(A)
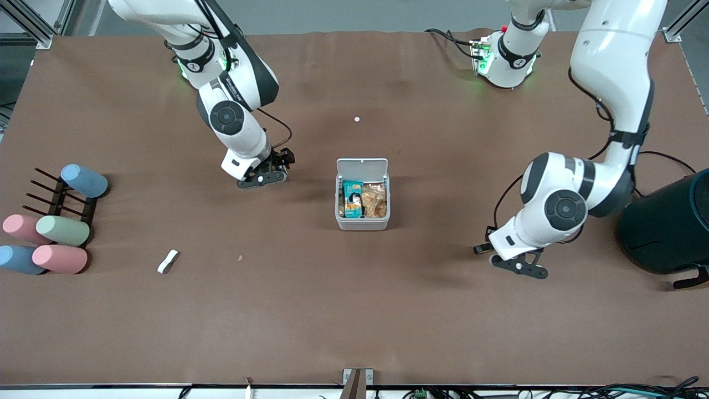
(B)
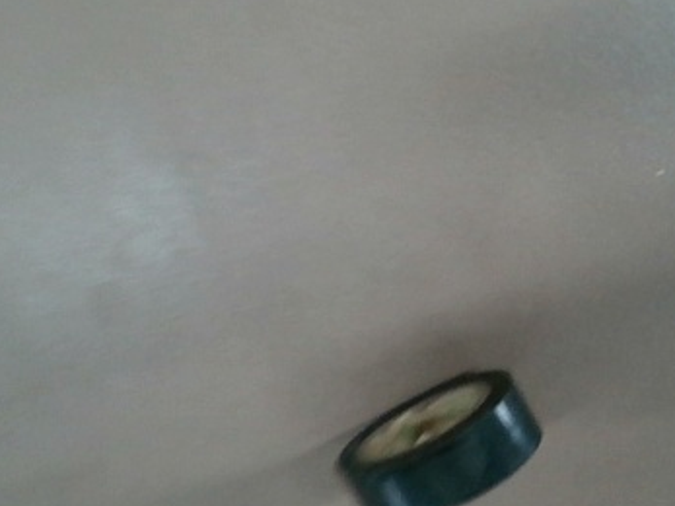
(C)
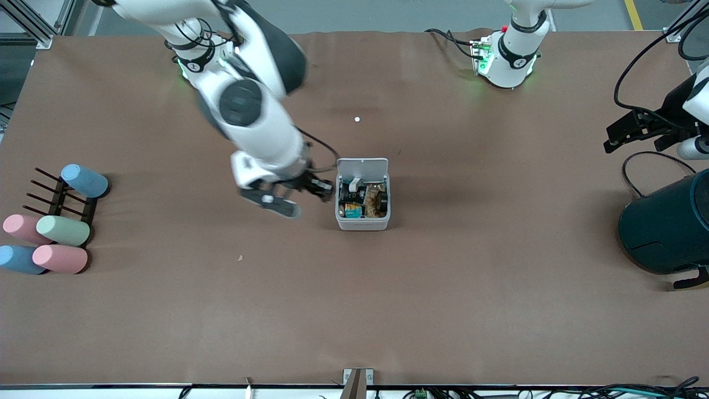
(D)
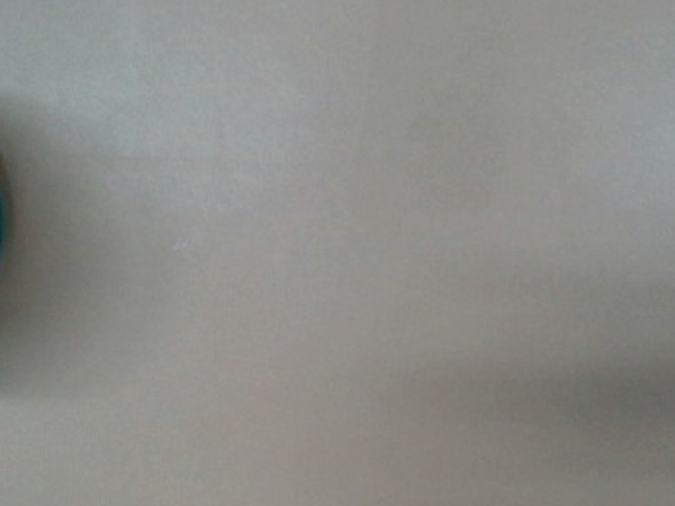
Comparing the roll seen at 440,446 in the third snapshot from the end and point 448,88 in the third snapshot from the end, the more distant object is point 448,88 in the third snapshot from the end.
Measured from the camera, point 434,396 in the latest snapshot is sixty-two centimetres away.
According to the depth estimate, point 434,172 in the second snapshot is twenty-two centimetres from the camera.
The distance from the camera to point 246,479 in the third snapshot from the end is twenty-four centimetres.
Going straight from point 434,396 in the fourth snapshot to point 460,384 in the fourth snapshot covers two centimetres.
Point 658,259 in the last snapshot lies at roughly sixty centimetres from the camera.
